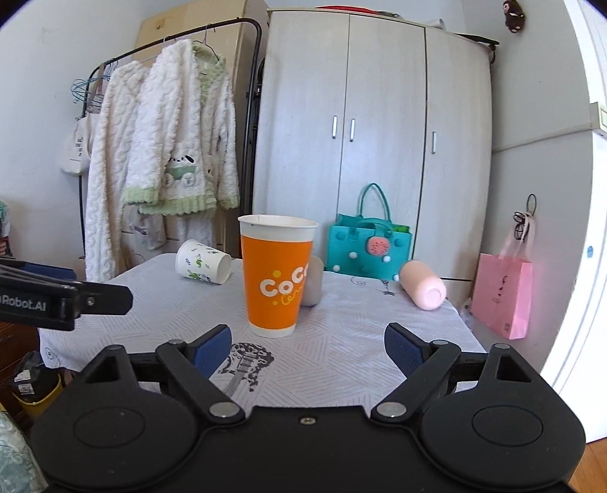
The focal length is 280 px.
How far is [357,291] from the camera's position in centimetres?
50.0

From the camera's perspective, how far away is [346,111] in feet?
3.384

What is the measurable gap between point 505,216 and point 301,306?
1.046 metres

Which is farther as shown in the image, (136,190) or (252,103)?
(252,103)

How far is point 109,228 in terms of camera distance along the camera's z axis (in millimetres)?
859

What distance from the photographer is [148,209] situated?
0.809 meters

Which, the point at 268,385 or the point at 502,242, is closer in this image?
the point at 268,385

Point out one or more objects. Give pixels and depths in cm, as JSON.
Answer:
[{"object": "pink cup", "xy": [423, 283], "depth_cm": 42.8}]

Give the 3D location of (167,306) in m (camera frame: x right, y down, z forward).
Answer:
(-0.197, 0.060, 0.367)

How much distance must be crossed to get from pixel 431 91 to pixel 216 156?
96.1 centimetres

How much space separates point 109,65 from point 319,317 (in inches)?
60.60

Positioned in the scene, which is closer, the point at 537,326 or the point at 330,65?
the point at 537,326

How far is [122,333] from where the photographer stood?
0.928 feet

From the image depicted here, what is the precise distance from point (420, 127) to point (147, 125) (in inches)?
40.66

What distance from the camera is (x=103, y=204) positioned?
80.9 cm

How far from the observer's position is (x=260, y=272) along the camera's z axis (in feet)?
0.986

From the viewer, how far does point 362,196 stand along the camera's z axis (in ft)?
3.625

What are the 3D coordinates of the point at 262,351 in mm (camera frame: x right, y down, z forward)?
(-47, 96, 300)
